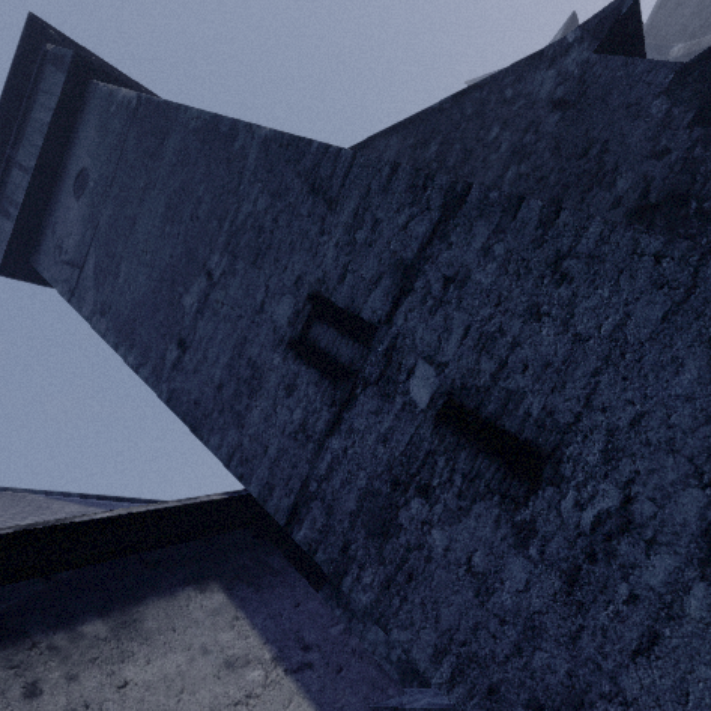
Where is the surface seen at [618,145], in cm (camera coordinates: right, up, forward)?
(292, 235, 543)

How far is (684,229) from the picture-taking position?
5.00 metres

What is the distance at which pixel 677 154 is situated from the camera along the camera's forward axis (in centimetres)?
510

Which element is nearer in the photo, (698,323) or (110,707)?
(698,323)

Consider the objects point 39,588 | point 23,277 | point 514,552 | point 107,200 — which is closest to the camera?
point 514,552

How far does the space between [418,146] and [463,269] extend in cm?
403

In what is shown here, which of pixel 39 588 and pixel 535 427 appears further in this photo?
pixel 39 588

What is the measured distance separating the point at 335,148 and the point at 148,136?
3.48 meters

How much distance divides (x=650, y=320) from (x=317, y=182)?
3.10 meters

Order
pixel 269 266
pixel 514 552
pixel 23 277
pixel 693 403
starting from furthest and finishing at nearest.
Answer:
pixel 23 277 > pixel 269 266 > pixel 514 552 > pixel 693 403

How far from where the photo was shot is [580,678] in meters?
2.95

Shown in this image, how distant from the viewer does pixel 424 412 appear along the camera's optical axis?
12.2 feet

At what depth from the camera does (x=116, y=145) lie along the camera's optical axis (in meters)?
7.02

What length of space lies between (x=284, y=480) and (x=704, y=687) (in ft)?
10.4

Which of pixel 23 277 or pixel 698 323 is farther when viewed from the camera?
pixel 23 277

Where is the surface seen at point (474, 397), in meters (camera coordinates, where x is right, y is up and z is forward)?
(0.86, -0.30, 3.52)

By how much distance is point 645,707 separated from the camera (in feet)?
9.05

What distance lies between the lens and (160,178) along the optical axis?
20.5 ft

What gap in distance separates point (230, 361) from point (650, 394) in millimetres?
3757

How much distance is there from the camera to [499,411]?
3.41 metres

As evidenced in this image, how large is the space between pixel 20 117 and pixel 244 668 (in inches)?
379

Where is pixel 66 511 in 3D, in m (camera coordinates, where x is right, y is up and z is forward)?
(-3.36, -1.81, 5.50)

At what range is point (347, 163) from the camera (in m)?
4.46
